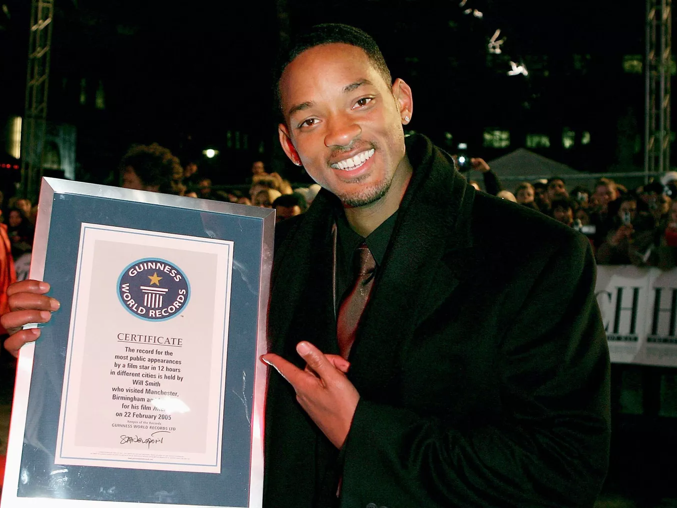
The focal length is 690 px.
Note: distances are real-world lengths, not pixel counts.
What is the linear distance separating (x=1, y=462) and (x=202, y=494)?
94cm

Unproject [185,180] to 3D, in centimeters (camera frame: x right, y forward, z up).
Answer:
(-318, 1433, 154)

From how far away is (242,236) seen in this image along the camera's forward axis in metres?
1.93

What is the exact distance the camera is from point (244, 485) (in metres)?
1.77

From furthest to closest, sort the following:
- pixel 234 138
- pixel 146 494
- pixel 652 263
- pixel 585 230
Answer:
pixel 234 138
pixel 585 230
pixel 652 263
pixel 146 494

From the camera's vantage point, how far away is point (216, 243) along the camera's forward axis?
74.8 inches

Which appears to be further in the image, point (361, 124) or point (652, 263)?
point (652, 263)

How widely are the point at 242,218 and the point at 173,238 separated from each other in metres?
0.20

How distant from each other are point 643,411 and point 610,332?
82 centimetres

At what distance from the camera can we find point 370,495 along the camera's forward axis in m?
1.67

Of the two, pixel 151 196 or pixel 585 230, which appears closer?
pixel 151 196

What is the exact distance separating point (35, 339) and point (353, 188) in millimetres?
981

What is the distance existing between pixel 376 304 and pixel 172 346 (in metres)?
0.55

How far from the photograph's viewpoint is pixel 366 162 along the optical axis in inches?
82.2

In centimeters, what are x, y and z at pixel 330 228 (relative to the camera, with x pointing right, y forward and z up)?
(-3, 233, 9)

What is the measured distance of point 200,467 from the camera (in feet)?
5.70

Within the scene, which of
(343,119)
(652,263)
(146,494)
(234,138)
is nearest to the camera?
(146,494)

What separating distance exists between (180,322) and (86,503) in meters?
0.49

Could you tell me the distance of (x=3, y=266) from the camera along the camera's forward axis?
646 centimetres

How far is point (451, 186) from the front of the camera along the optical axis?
80.1 inches

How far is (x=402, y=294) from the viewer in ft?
6.13

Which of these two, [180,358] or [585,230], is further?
[585,230]

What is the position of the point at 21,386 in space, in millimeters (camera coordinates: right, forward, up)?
(-766, 1654, -319)
